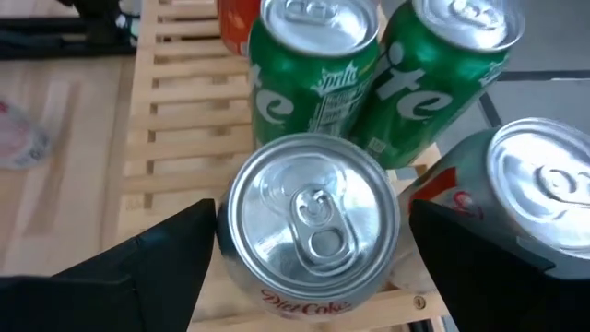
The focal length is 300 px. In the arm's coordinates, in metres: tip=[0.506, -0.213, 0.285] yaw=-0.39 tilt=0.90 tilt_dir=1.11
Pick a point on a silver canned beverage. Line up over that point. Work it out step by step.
Silver canned beverage: pixel (511, 178)
Going straight down, the gripper lands at: (321, 214)
Offset right in the picture ~ 0.066 m
Offset up in the picture ~ 0.009 m
Picture right, in the arm's axes = (cos(yaw), sin(yaw)) = (cos(-0.39), sin(-0.39)) = (0.925, -0.380)
Picture up, in the arm's axes = (-sin(yaw), cos(yaw)) = (0.380, 0.925)
Move = offset right * picture right + offset up * picture up = 0.066 * (0.925, -0.380) + 0.009 * (0.380, 0.925) = (0.064, -0.017) m
New position = tip + move = (0.506, -0.213) + (0.064, -0.017) = (0.570, -0.230) m
Length of the move = sqrt(0.064**2 + (-0.017)**2) = 0.066 m
Lined up already (within 0.02 m)? 0.066 >= 0.02, so no
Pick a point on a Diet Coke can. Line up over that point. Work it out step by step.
Diet Coke can: pixel (23, 137)
Going straight down, the gripper lands at: (321, 214)
Offset right in the picture ~ -0.312 m
Offset up in the picture ~ 0.164 m
Picture right, in the arm's axes = (cos(yaw), sin(yaw)) = (cos(-0.39), sin(-0.39)) = (0.925, -0.380)
Picture up, in the arm's axes = (-sin(yaw), cos(yaw)) = (0.380, 0.925)
Move = offset right * picture right + offset up * picture up = -0.312 * (0.925, -0.380) + 0.164 * (0.380, 0.925) = (-0.226, 0.270) m
New position = tip + move = (0.506, -0.213) + (-0.226, 0.270) = (0.280, 0.057) m
Length of the move = sqrt((-0.226)**2 + 0.270**2) = 0.352 m
Lined up already (within 0.02 m)? 0.352 >= 0.02, so no
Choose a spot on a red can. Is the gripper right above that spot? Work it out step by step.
Red can: pixel (232, 23)
Going straight down, the gripper lands at: (321, 214)
Offset right in the picture ~ -0.054 m
Offset up in the picture ~ 0.180 m
Picture right, in the arm's axes = (cos(yaw), sin(yaw)) = (cos(-0.39), sin(-0.39)) = (0.925, -0.380)
Picture up, in the arm's axes = (-sin(yaw), cos(yaw)) = (0.380, 0.925)
Move = offset right * picture right + offset up * picture up = -0.054 * (0.925, -0.380) + 0.180 * (0.380, 0.925) = (0.018, 0.187) m
New position = tip + move = (0.506, -0.213) + (0.018, 0.187) = (0.524, -0.026) m
Length of the move = sqrt(0.018**2 + 0.187**2) = 0.188 m
Lined up (within 0.02 m)? 0.188 >= 0.02, so no
